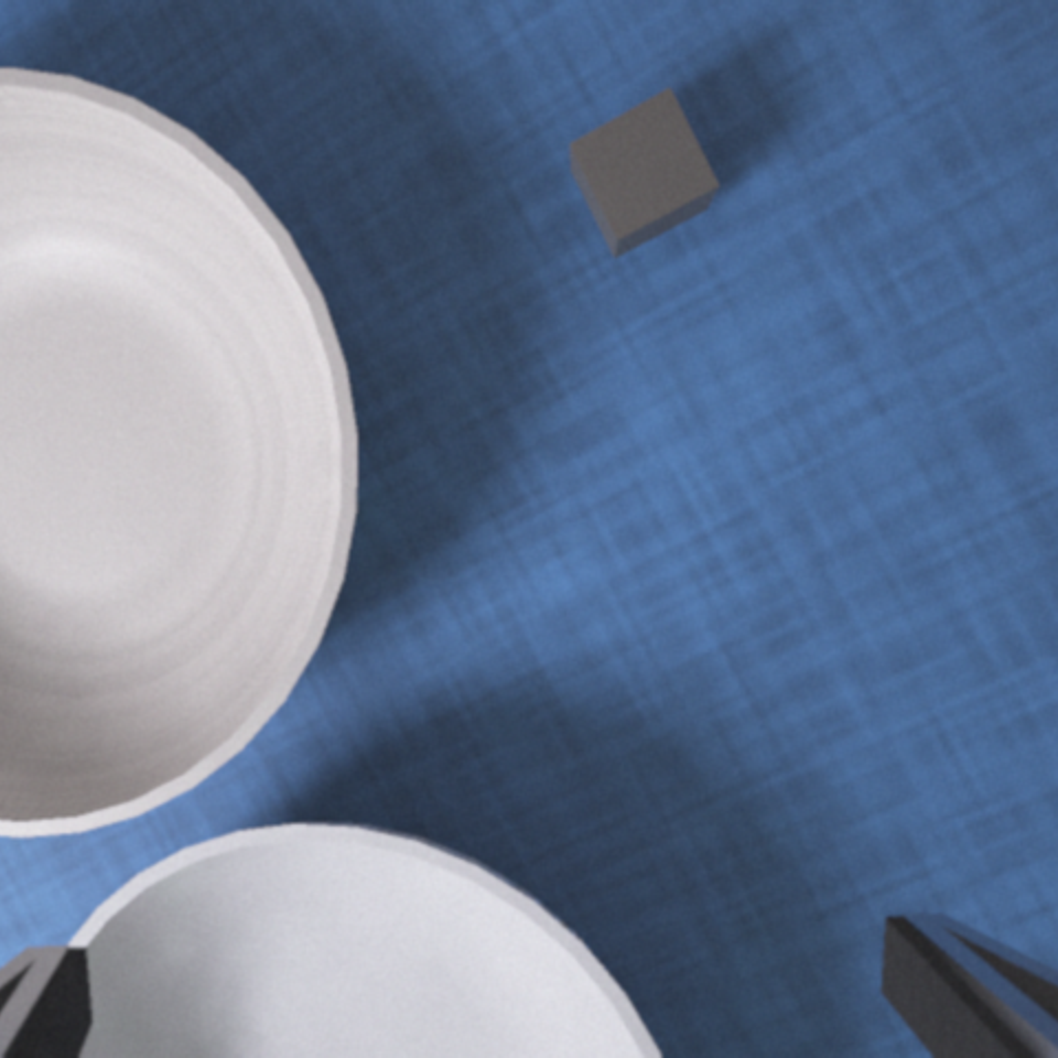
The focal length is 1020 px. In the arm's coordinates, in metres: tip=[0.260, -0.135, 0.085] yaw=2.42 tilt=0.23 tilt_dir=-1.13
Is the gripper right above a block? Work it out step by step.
Block: pixel (642, 173)
Spot straight below the gripper: (546, 673)
Gap right in the image ~ 0.020 m
Gap up in the image ~ 0.099 m
Image right, in the arm's axes = (cos(yaw), sin(yaw)) = (cos(2.42), sin(2.42)) = (-0.751, 0.661)
Image up, in the arm's axes = (-sin(yaw), cos(yaw)) = (-0.661, -0.751)
Move = gap right * image right + gap up * image up = 0.020 * (-0.751, 0.661) + 0.099 * (-0.661, -0.751) = (-0.080, -0.061) m
Target = tip + move = (0.260, -0.135) + (-0.080, -0.061) = (0.180, -0.196) m
Distance to move = sqrt((-0.080)**2 + (-0.061)**2) = 0.101 m
Lined up (within 0.02 m)? 0.101 >= 0.02, so no
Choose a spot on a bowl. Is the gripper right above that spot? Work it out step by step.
Bowl: pixel (9, 452)
Spot straight below the gripper: (546, 673)
Gap right in the image ~ -0.123 m
Gap up in the image ~ 0.050 m
Image right, in the arm's axes = (cos(yaw), sin(yaw)) = (cos(2.42), sin(2.42)) = (-0.751, 0.661)
Image up, in the arm's axes = (-sin(yaw), cos(yaw)) = (-0.661, -0.751)
Move = gap right * image right + gap up * image up = -0.123 * (-0.751, 0.661) + 0.050 * (-0.661, -0.751) = (0.059, -0.119) m
Target = tip + move = (0.260, -0.135) + (0.059, -0.119) = (0.319, -0.254) m
Distance to move = sqrt(0.059**2 + (-0.119)**2) = 0.133 m
Lined up (within 0.02 m)? 0.133 >= 0.02, so no
